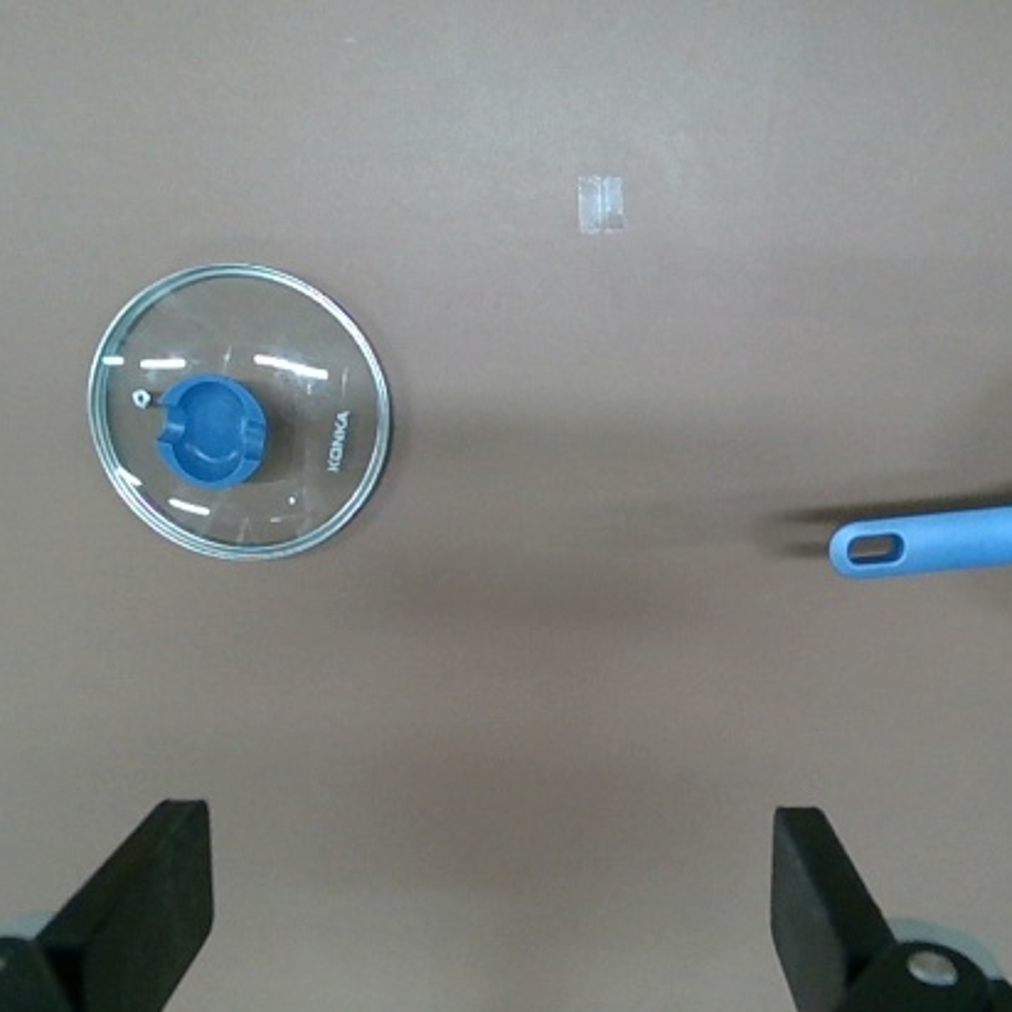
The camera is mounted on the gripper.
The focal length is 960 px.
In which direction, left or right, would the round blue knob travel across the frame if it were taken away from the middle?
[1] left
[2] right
1
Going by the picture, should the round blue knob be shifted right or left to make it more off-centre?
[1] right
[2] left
2
